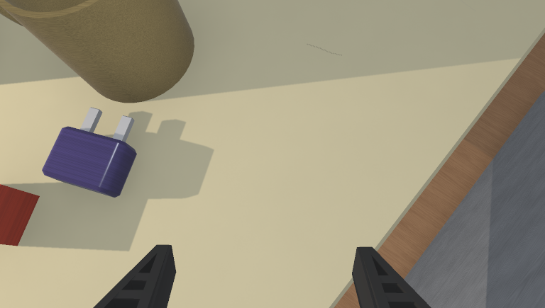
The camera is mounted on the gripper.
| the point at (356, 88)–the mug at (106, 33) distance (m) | 0.139 |
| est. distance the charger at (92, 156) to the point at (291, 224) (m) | 0.115 |
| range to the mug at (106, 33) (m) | 0.172 |
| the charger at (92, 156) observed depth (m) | 0.201 |
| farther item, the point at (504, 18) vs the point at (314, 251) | point at (504, 18) |
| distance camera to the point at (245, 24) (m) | 0.245 |
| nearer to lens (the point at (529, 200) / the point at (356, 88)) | point at (356, 88) |
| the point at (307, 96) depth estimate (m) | 0.225 |
